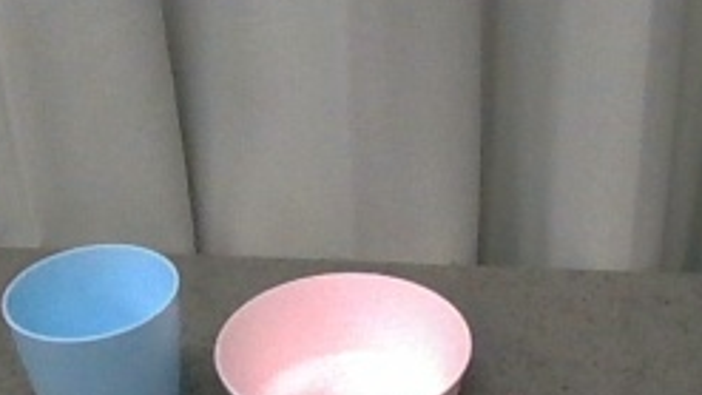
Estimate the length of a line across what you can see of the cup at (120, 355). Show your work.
Actual span ~ 6.8 cm
Edge pixels: (20, 359), (179, 354)
Span in the image = sqrt((179 - 20)**2 + (359 - 354)**2) = 159 px
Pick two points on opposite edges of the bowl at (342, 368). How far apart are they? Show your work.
Actual span ~ 11.5 cm
Edge pixels: (220, 377), (461, 377)
Span in the image = 461 - 220 = 241 px
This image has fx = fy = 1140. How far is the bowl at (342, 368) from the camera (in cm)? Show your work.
Distance = focal length * actual span / span in the image = 1140 * 11.5 / 241 = 54.4 cm
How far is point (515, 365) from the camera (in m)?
0.599
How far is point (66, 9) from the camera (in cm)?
61.2
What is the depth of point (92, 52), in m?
0.627
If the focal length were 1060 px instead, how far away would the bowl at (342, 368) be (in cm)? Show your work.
Distance = focal length * actual span / span in the image = 1060 * 11.5 / 241 = 50.6 cm
